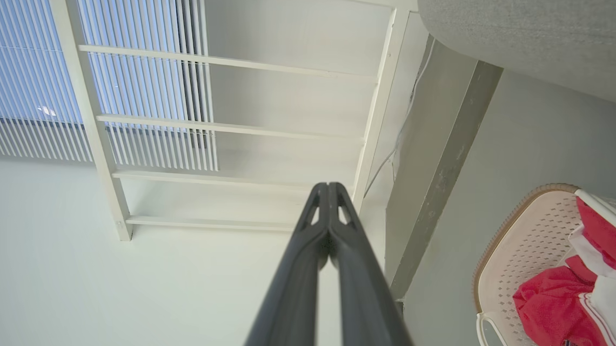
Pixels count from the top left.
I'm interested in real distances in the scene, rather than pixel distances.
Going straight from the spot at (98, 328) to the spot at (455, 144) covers 52.1 inches.
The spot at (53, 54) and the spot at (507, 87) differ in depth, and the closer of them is the spot at (507, 87).
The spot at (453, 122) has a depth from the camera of 27.0 inches.
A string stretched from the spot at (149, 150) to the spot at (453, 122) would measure 40.0 inches.
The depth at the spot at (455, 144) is 27.8 inches.
